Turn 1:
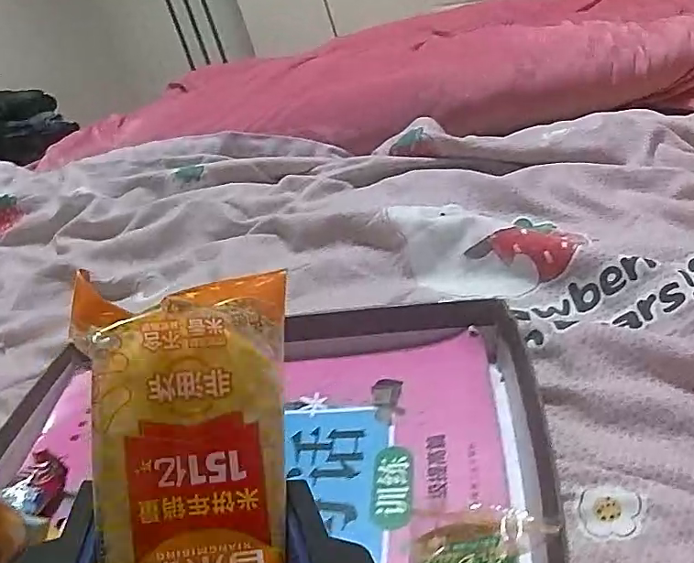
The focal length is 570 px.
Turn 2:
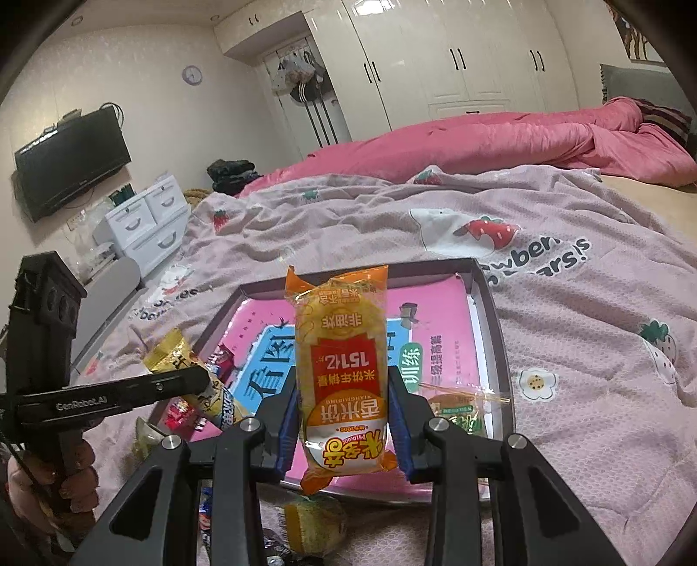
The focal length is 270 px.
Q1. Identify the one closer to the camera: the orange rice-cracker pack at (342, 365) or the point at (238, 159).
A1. orange rice-cracker pack at (342, 365)

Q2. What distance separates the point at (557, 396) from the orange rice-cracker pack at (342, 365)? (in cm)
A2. 16.7

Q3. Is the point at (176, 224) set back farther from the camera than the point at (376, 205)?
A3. yes

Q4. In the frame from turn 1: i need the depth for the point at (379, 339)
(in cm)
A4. 34.8

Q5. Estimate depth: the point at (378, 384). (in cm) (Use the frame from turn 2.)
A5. 9.9

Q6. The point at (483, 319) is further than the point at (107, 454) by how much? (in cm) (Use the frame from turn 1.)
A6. 24.5

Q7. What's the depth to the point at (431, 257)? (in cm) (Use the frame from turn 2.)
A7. 31.2

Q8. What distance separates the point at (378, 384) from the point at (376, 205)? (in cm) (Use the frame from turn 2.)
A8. 43.2

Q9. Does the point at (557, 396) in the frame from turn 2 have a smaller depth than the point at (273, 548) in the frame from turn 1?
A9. no

